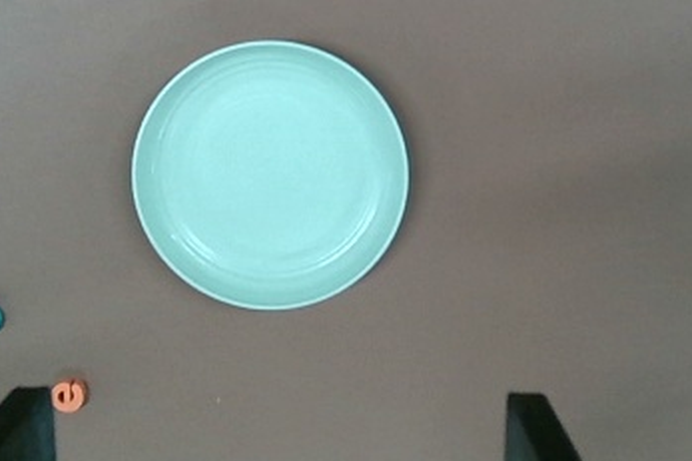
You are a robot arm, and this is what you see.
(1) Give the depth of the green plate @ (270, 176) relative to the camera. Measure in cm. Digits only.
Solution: 57.4
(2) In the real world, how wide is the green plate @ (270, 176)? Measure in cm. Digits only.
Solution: 20.1
